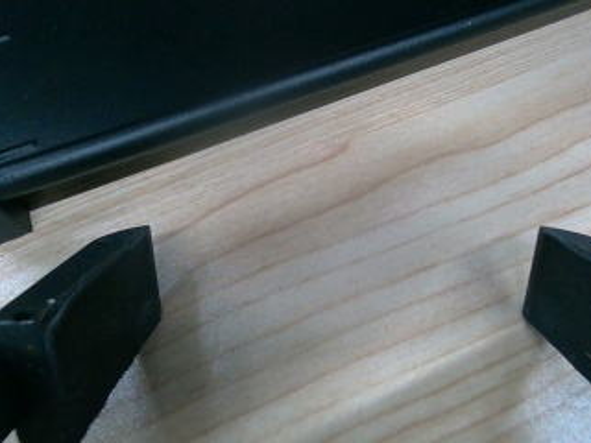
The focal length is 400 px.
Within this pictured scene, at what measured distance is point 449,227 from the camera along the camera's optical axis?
125mm

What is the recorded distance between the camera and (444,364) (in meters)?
0.107

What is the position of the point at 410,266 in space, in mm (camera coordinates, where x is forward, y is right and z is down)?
(120, 35, 14)

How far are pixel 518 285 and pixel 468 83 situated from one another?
0.265ft

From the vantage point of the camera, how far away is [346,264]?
120 mm

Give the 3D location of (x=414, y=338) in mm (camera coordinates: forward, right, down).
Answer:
(110, 33, 33)

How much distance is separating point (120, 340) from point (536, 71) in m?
0.172

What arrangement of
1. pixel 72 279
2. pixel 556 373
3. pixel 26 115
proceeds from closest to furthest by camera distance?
pixel 72 279 → pixel 556 373 → pixel 26 115

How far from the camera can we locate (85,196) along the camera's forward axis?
13.3 cm

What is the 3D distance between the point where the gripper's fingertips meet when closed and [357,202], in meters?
0.023

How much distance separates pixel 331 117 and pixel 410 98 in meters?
0.032

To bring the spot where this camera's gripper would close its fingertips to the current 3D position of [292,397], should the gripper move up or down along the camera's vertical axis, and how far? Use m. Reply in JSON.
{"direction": "down", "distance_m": 0.039}

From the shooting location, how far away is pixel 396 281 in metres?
0.118

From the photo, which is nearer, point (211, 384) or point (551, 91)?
point (211, 384)

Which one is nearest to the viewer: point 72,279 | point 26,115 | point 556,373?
point 72,279

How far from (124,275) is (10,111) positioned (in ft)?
0.316

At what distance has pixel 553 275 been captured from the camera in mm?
83

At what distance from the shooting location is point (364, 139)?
142mm

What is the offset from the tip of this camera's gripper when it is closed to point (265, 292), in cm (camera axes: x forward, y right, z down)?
(0.3, -2.0, 1.3)

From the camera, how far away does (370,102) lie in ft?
0.491

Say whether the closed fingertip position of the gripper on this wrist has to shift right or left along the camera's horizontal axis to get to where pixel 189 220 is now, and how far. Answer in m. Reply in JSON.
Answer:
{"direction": "left", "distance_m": 0.045}

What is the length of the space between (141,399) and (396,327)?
7.0cm

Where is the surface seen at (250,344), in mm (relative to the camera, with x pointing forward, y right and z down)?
(111, -12, 34)

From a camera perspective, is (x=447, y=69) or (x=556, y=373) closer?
(x=556, y=373)

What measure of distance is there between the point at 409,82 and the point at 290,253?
0.085 metres

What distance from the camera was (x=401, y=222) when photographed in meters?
0.126
